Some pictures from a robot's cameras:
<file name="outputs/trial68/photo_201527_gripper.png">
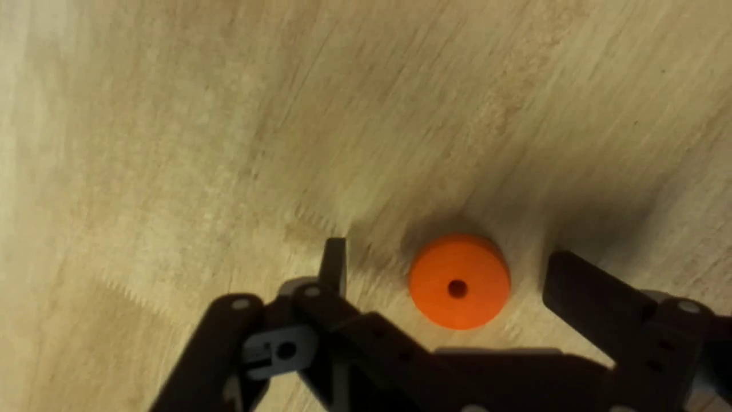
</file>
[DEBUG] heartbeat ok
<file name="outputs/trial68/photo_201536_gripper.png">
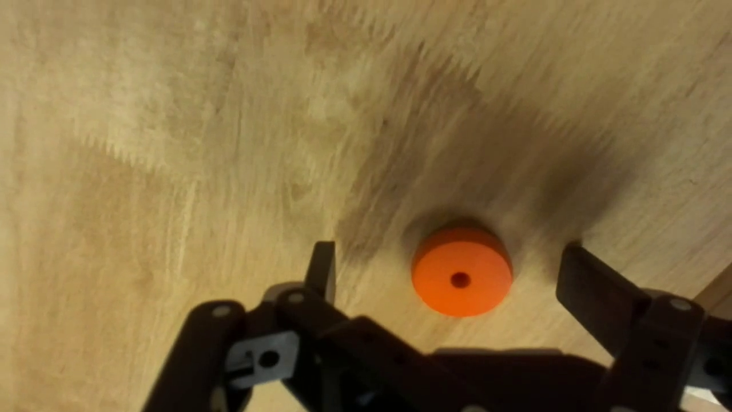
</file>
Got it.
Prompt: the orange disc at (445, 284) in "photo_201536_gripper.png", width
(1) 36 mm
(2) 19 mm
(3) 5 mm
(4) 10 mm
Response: (1) 36 mm

